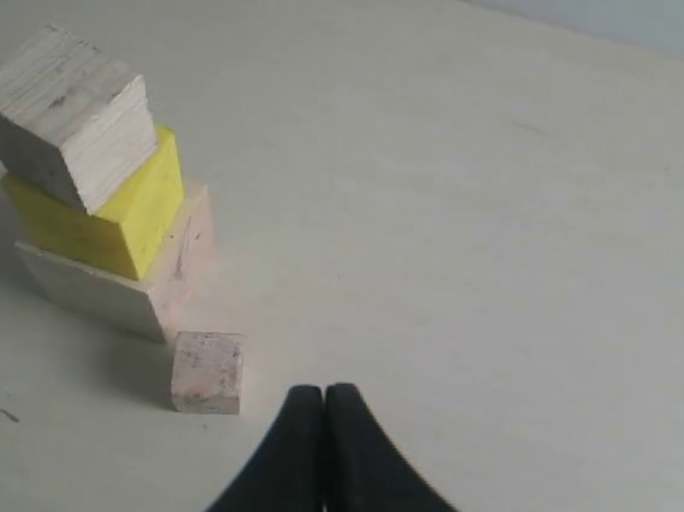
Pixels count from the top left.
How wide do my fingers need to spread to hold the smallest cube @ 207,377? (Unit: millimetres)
Around 39 millimeters.

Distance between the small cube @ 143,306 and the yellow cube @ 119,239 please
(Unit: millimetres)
Around 64 millimeters.

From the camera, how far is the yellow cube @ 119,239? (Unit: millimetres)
Around 288 millimeters.

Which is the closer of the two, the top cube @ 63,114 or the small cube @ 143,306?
The top cube.

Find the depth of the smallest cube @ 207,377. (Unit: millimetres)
Around 342 millimeters.

